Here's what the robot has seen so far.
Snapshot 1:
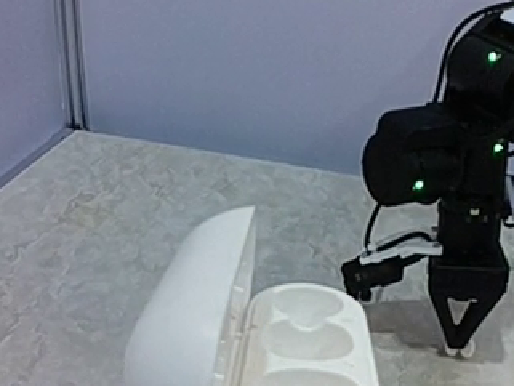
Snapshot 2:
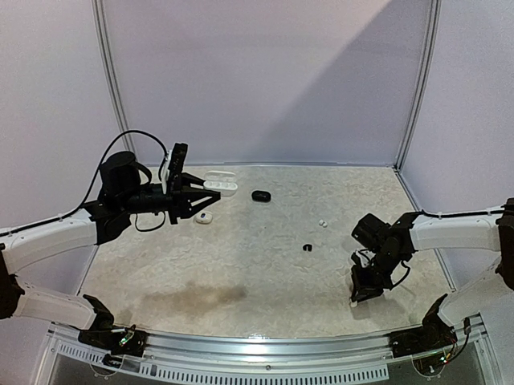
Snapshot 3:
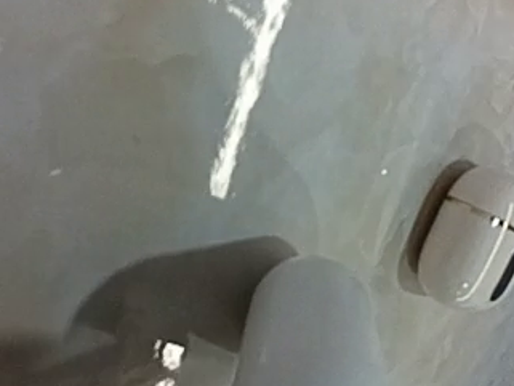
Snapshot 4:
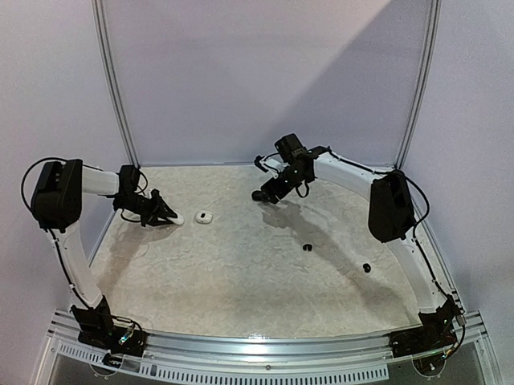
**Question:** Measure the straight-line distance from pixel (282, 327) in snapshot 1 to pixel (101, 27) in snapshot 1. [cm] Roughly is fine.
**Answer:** 87

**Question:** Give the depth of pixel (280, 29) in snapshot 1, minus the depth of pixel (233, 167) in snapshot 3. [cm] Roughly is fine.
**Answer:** 67

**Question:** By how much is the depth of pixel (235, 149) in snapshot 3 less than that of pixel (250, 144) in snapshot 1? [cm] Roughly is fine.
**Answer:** 78

